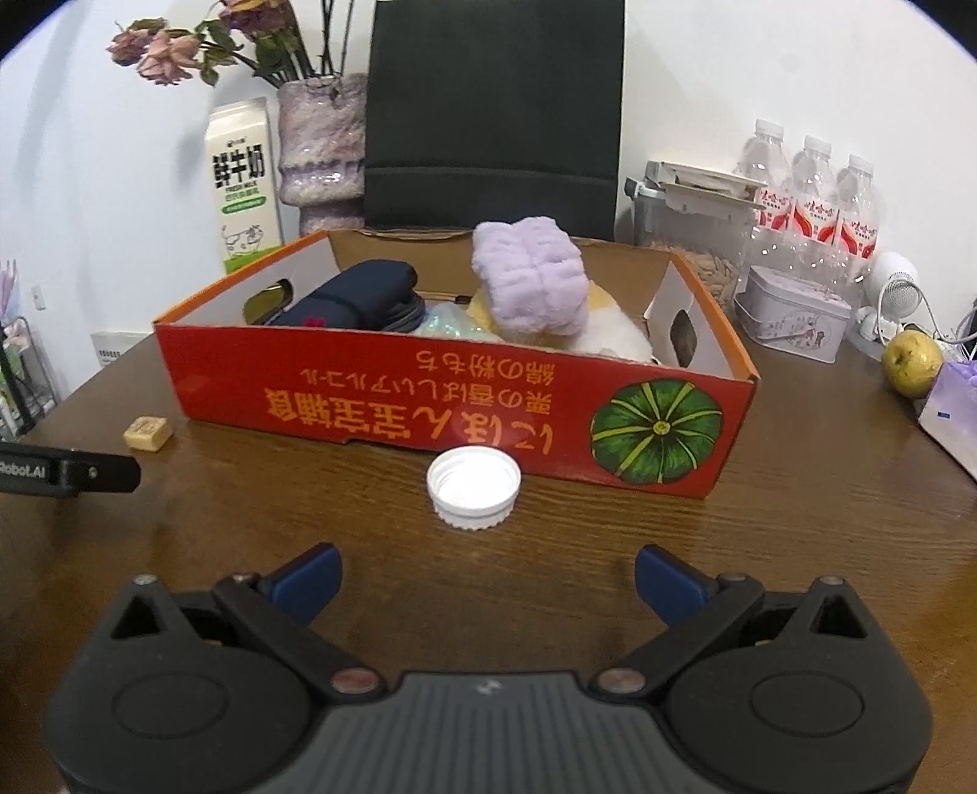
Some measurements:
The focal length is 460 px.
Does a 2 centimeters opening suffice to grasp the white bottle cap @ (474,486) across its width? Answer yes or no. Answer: No.
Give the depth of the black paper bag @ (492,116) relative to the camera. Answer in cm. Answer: 33.8
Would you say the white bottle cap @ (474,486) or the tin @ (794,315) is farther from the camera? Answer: tin
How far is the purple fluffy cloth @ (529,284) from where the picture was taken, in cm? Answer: 22.6
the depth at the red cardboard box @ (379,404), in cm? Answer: 21.1
